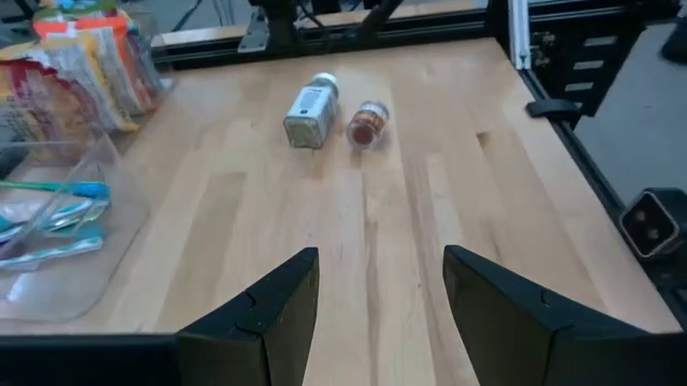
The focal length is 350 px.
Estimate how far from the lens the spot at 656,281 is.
Approximately 27.6 cm.
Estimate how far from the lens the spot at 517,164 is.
Approximately 38.0 cm.
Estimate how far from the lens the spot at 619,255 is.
Approximately 29.6 cm.
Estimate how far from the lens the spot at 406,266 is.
Approximately 31.3 cm.
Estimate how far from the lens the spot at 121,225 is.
Approximately 38.3 cm.
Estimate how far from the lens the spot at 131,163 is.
Approximately 45.9 cm.
